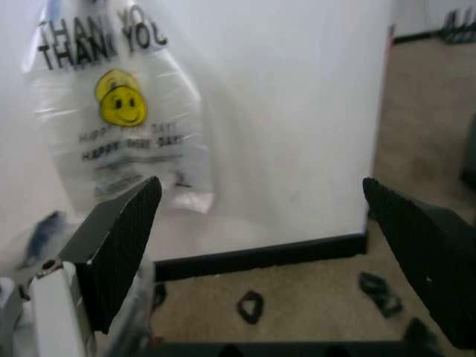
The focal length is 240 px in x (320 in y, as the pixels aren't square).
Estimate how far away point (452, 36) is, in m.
2.259
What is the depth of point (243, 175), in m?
0.543
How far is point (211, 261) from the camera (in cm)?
62.8
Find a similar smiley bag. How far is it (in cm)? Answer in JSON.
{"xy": [120, 111], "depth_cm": 46.3}
